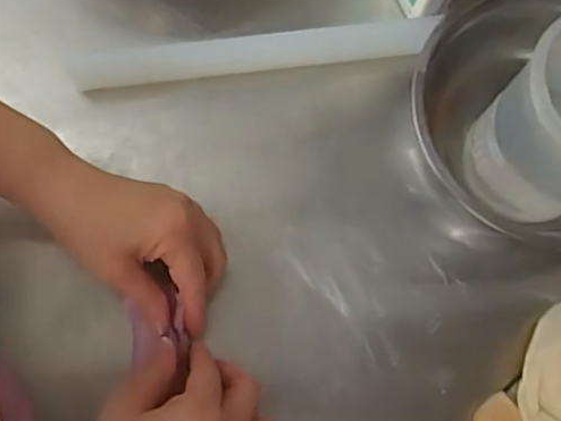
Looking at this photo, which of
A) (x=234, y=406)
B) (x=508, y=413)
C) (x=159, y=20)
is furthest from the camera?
(x=159, y=20)

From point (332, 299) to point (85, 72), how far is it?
0.245 m

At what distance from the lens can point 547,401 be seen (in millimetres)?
402

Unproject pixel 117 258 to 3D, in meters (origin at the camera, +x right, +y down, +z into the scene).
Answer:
(-0.096, 0.028, 0.368)

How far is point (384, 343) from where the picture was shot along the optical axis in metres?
0.437

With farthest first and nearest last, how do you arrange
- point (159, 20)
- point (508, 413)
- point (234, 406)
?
1. point (159, 20)
2. point (508, 413)
3. point (234, 406)

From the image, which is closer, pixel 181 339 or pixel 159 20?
pixel 181 339

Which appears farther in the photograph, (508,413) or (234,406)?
(508,413)

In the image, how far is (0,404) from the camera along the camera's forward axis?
40.6 cm

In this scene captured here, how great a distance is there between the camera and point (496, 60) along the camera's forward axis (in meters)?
0.489

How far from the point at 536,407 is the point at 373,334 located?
0.354ft

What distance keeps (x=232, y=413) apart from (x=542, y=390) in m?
0.193

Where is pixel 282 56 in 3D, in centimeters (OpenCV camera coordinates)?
(0.0, -11.4, 48.0)

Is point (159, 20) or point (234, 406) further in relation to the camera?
point (159, 20)

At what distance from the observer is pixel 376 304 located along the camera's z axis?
0.443 m

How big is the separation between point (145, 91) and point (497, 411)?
1.074 feet

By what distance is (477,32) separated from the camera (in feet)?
1.559

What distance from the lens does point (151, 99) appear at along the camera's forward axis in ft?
1.547

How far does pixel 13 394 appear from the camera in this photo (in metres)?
0.411

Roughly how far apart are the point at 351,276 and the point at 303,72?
0.157 meters

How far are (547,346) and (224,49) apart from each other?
0.980 feet

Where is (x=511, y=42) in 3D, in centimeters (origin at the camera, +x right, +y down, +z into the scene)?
(16.6, -12.1, 48.1)

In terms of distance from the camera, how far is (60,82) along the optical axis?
467 millimetres
